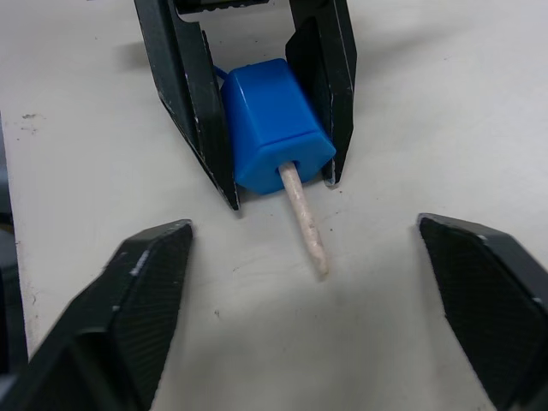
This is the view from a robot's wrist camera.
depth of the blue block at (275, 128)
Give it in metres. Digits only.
0.091
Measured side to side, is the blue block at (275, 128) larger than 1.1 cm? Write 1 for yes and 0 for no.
1
